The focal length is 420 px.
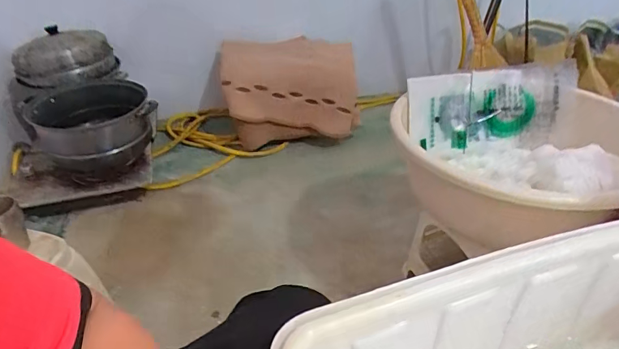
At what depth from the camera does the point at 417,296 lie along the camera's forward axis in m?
0.431

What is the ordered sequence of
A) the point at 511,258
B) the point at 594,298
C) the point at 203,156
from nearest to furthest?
the point at 511,258
the point at 594,298
the point at 203,156

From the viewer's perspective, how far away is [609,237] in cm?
47.9

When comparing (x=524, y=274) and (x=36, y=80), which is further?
(x=36, y=80)

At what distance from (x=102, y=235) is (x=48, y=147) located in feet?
0.948

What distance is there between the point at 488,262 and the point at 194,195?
3.663 feet

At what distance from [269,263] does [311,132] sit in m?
0.635

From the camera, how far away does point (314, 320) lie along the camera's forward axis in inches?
16.08

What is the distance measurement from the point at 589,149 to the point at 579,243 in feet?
0.799

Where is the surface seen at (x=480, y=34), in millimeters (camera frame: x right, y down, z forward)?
(557, -455, 1371)

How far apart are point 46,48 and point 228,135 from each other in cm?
68.5

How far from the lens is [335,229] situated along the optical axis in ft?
4.107

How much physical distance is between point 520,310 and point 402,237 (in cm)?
72.5

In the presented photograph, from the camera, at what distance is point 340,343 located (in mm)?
412

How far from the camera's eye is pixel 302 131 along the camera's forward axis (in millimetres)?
1673

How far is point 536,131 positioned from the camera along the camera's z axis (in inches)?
35.85

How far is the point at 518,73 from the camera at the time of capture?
35.77 inches

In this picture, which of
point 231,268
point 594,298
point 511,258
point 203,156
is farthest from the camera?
point 203,156

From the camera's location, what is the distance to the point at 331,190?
1412 mm

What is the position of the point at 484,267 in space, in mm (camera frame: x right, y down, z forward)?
(185, 99, 445)

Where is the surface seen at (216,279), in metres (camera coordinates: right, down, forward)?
(-0.266, 0.302, 1.208)

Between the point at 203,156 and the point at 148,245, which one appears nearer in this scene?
the point at 148,245

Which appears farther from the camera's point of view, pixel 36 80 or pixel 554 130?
pixel 36 80
